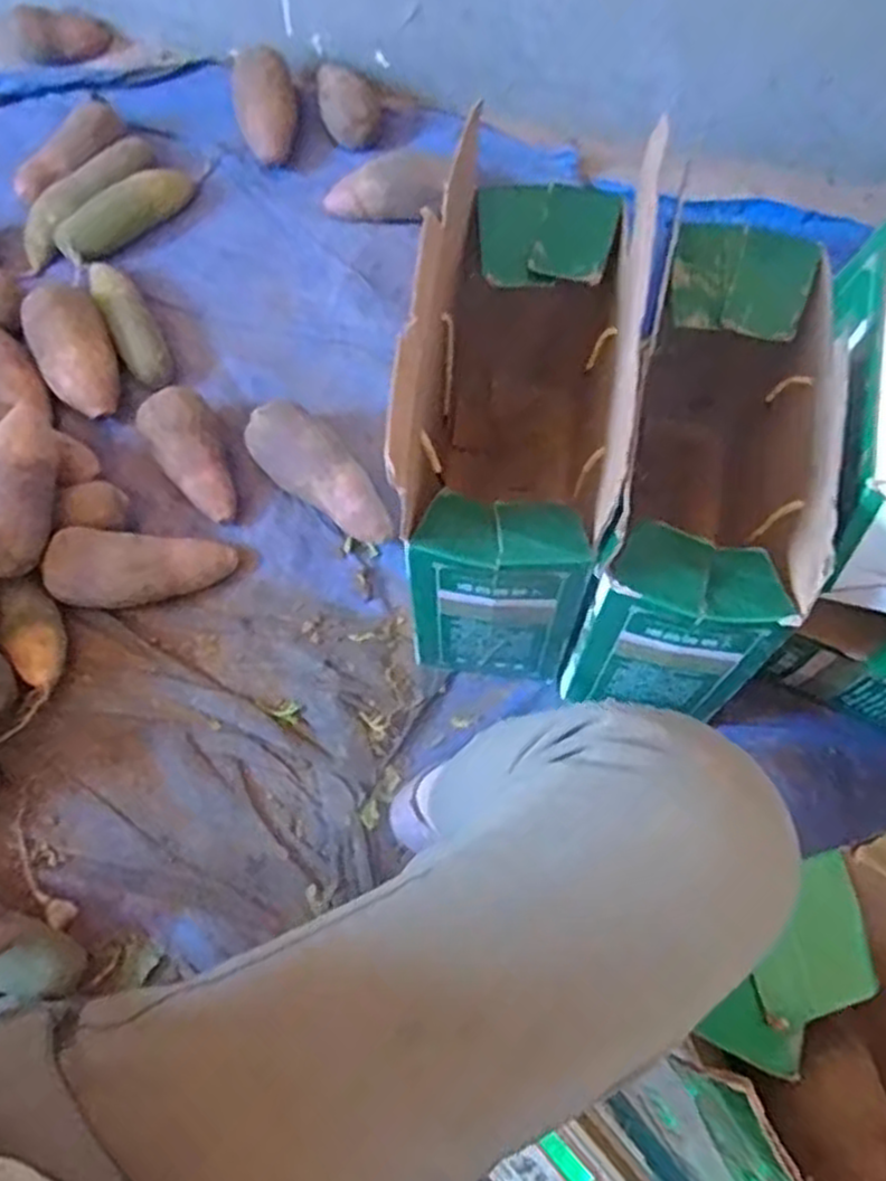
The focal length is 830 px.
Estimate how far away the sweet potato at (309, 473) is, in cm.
88.0
